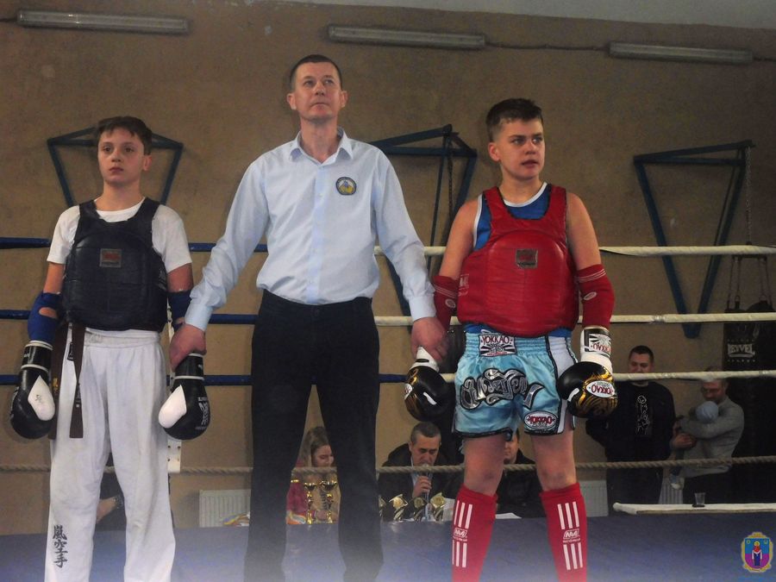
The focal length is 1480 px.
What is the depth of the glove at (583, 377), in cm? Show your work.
Edges: (583, 328), (593, 418)
True size ≈ 26.8 cm
Apparent size = √((593 − 583)² + (418 − 328)²) = 91 px
Depth = focal length × true size ÷ apparent size = 1480 × 26.8 ÷ 91 = 435.9 cm
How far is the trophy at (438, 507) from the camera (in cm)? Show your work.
Edges: (440, 492), (436, 521)
True size ≈ 15.6 cm
Apparent size = √((440 − 436)² + (521 − 492)²) = 29 px
Depth = focal length × true size ÷ apparent size = 1480 × 15.6 ÷ 29 = 796.1 cm
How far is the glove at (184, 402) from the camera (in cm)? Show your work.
Edges: (203, 355), (172, 437)
True size ≈ 26.9 cm
Apparent size = √((203 − 172)² + (437 − 355)²) = 88 px
Depth = focal length × true size ÷ apparent size = 1480 × 26.9 ÷ 88 = 452.4 cm
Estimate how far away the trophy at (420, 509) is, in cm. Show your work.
Edges: (420, 497), (420, 521)
True size ≈ 13.2 cm
Apparent size = 521 − 497 = 24 px
Depth = focal length × true size ÷ apparent size = 1480 × 13.2 ÷ 24 = 814.0 cm
